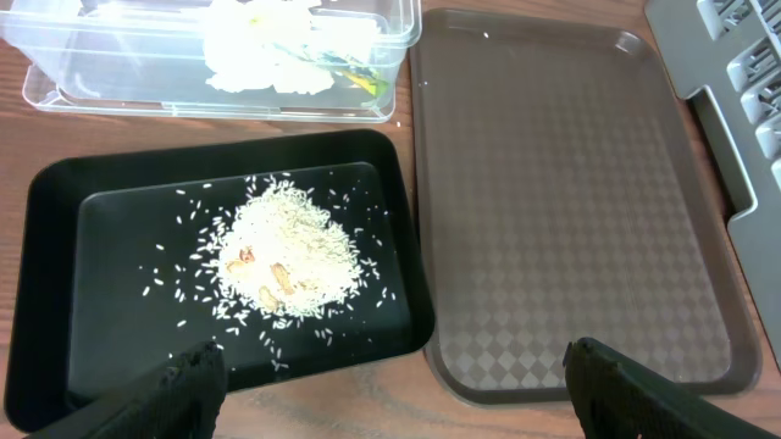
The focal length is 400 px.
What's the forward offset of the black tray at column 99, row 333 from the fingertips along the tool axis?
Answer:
~148 mm
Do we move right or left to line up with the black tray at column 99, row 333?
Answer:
Left
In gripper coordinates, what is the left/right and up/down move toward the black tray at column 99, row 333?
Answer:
213 mm to the left / 127 mm down
